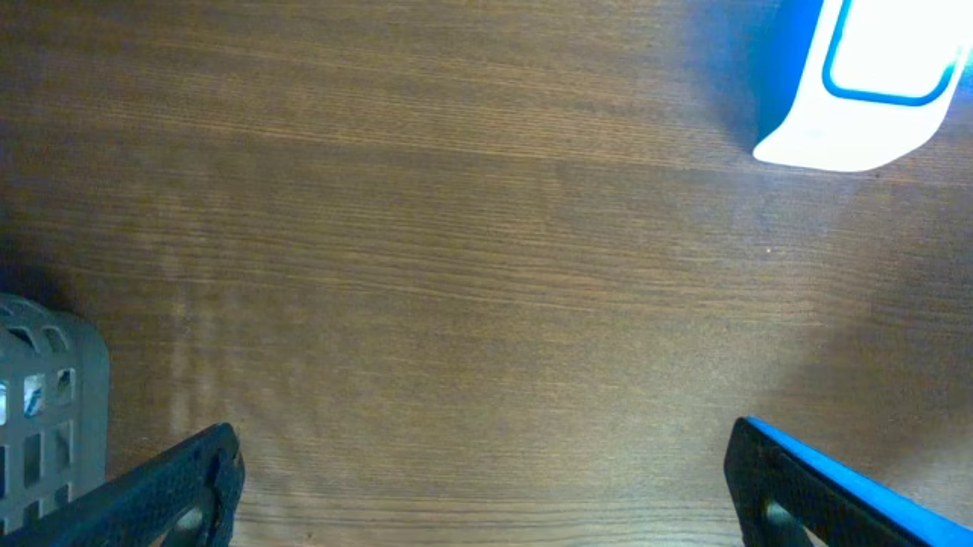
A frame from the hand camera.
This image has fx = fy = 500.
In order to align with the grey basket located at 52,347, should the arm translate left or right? left
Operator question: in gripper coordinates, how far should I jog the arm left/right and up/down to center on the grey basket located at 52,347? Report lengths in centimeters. left 25.8 and down 9.4
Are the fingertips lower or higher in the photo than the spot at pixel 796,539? higher
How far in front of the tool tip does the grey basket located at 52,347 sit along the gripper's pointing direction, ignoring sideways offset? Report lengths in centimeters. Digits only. 17.0
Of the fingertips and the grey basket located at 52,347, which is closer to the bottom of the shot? the fingertips
